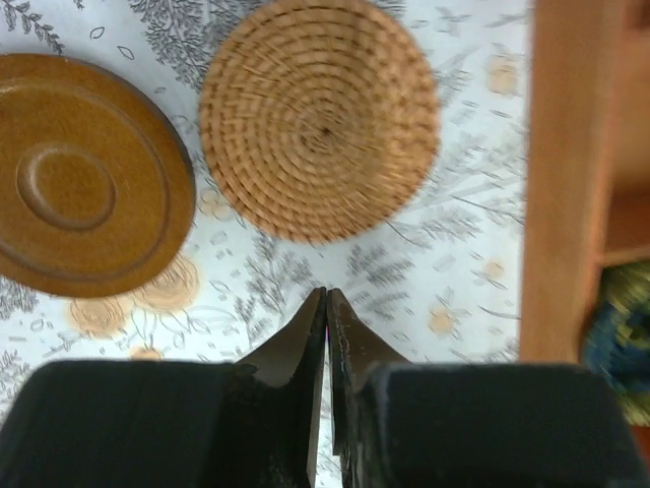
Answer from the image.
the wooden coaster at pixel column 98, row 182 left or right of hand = left
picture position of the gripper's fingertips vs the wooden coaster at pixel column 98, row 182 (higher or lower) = lower
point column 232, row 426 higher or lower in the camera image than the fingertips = lower
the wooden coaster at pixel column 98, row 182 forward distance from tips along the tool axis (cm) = 5.2
